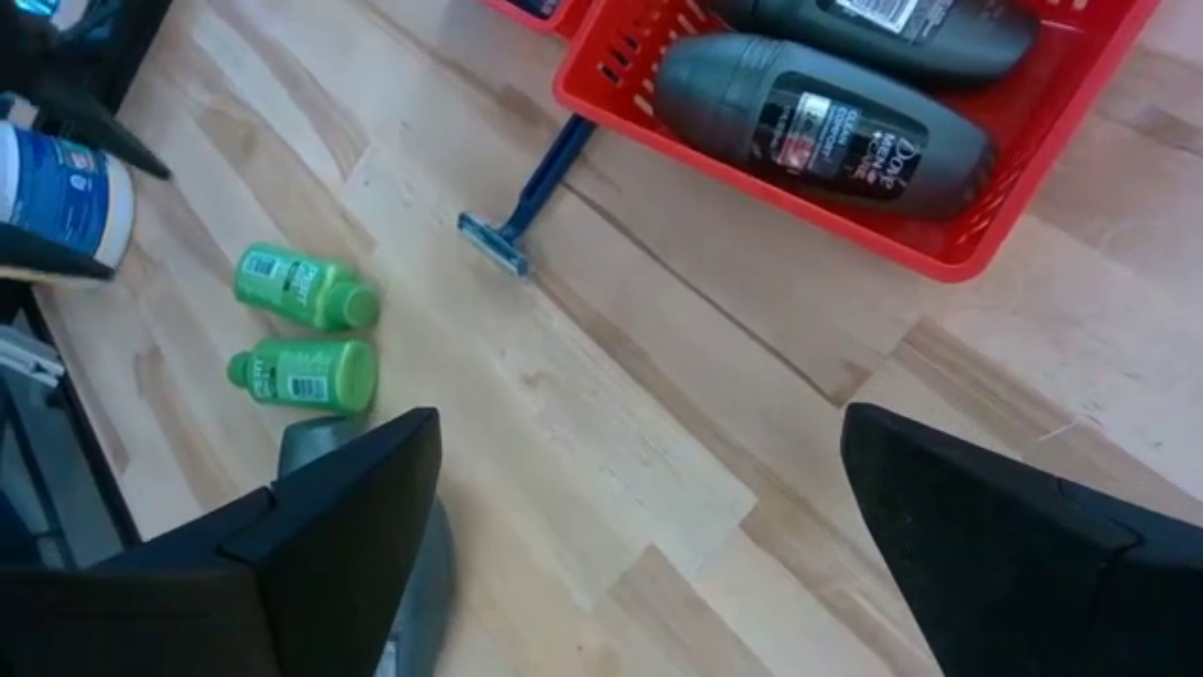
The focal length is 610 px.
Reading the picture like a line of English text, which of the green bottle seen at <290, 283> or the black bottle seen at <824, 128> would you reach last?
The black bottle
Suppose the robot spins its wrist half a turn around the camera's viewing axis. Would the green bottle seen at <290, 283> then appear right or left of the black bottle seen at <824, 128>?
Right
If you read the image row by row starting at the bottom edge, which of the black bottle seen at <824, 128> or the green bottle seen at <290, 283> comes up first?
The green bottle
